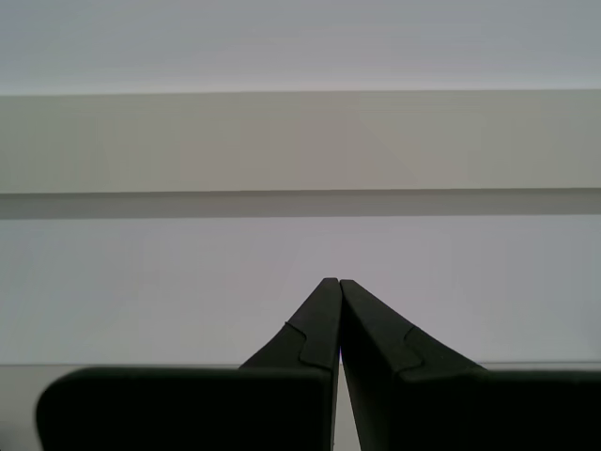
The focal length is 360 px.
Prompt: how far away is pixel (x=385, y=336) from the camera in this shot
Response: I'd estimate 3 inches.

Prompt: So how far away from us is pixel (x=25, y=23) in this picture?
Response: 16 inches or so.

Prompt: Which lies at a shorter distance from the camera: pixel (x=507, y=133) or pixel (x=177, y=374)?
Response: It looks like pixel (x=177, y=374) is nearer.

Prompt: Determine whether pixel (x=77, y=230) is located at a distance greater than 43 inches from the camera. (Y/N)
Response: N

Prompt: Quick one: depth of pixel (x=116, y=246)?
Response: The camera is 20 inches from pixel (x=116, y=246).

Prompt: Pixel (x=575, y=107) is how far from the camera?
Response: Maybe 16 inches.

